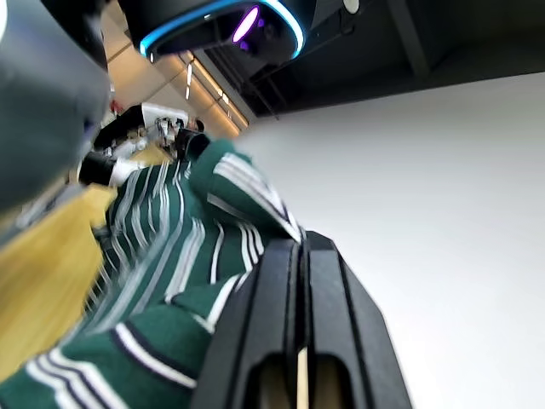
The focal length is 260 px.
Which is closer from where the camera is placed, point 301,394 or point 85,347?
point 301,394

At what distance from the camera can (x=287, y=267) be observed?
0.08m

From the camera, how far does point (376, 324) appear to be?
2.43 inches

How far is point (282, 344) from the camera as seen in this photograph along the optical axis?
0.06 metres

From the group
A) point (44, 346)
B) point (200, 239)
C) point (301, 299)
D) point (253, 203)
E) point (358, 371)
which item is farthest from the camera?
point (44, 346)

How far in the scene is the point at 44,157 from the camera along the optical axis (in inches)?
8.49

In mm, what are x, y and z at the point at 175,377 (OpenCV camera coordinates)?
(-34, 54, 88)

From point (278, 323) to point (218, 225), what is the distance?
104 millimetres

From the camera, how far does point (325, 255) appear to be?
8.1 cm

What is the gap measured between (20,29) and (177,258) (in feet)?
0.62

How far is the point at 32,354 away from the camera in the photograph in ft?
1.15

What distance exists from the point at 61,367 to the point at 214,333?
8.4cm

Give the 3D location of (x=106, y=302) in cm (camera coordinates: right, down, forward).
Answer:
(-12.4, 6.2, 19.1)

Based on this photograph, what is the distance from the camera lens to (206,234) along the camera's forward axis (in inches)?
6.45

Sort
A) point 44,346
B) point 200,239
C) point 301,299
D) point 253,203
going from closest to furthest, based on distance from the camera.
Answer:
point 301,299 < point 253,203 < point 200,239 < point 44,346

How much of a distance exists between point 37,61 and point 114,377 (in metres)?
0.22

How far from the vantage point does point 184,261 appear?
16.2 centimetres

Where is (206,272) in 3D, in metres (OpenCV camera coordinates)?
(-0.038, 0.030, 0.143)

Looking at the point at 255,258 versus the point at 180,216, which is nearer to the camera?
the point at 255,258

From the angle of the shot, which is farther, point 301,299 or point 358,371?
point 301,299

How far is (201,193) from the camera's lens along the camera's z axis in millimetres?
169

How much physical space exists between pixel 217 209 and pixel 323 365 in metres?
0.11

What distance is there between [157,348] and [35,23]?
0.24 m
